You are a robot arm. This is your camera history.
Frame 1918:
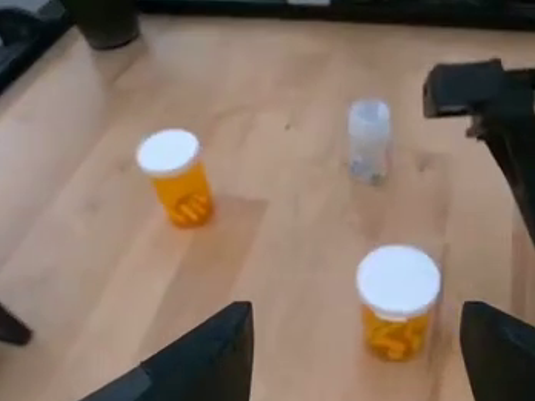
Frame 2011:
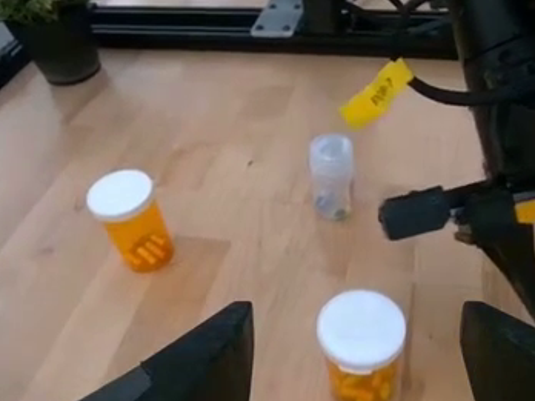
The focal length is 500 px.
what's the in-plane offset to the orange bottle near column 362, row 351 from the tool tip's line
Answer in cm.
right 1.6 and down 7.8
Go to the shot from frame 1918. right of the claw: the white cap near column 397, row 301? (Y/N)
Y
